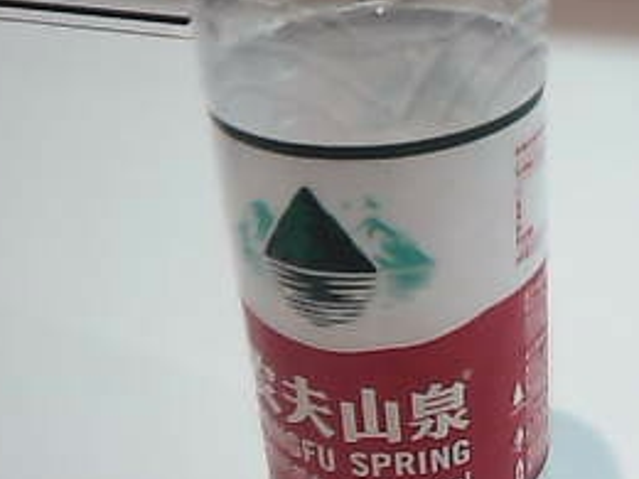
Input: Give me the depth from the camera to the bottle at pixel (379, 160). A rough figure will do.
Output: It's roughly 18 centimetres from the lens.
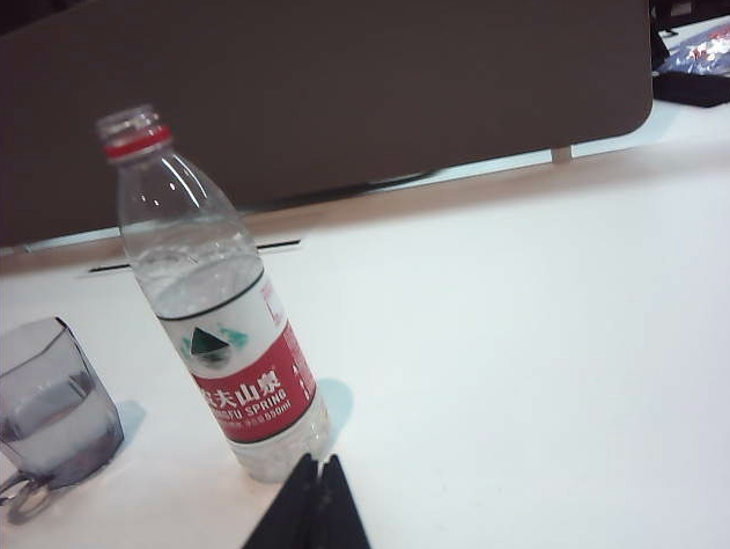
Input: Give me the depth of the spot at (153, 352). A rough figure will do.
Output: It's roughly 52 centimetres from the lens.
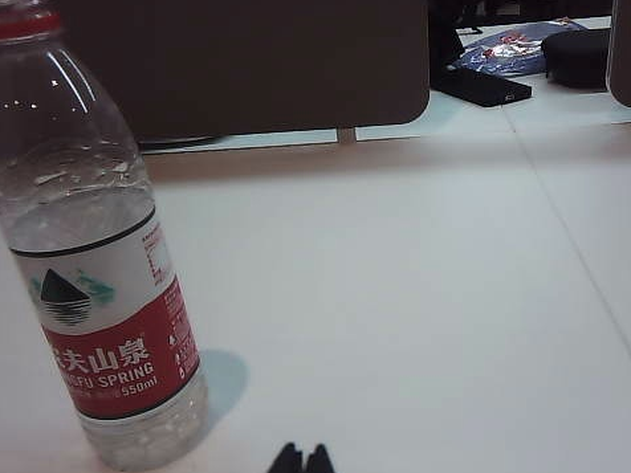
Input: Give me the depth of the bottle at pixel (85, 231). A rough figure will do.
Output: It's roughly 25 centimetres from the lens.
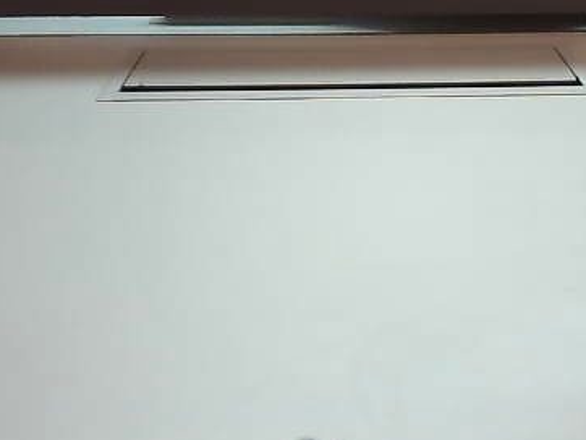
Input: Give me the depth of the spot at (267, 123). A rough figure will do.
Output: It's roughly 54 centimetres from the lens.
